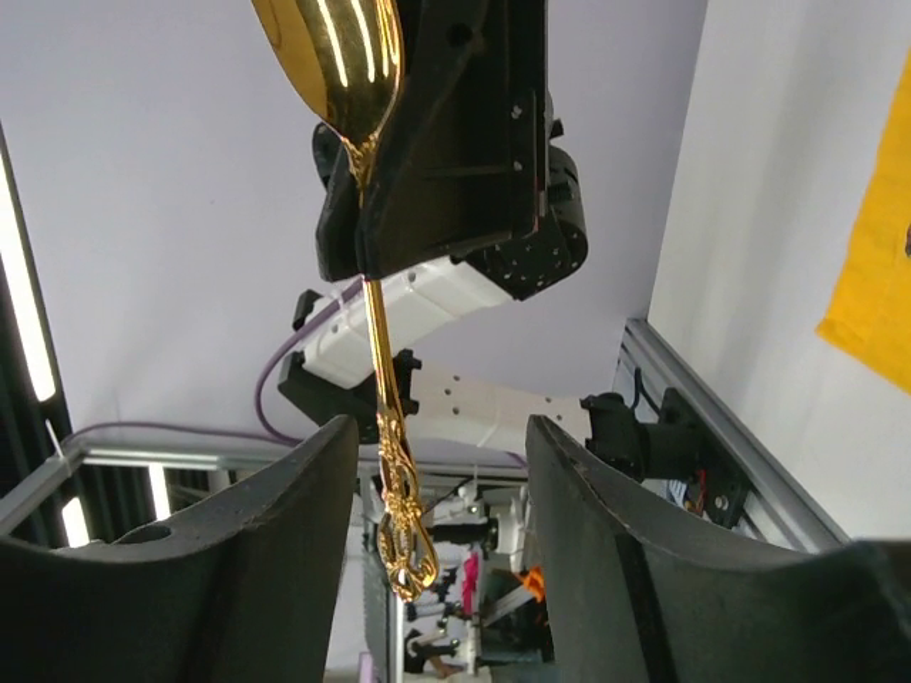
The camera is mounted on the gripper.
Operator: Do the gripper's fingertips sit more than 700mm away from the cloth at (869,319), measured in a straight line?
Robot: no
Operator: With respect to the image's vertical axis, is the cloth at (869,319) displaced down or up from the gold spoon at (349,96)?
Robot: down
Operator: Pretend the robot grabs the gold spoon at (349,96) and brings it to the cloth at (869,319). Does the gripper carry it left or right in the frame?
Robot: right
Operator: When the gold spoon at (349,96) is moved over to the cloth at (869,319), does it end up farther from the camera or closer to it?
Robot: farther
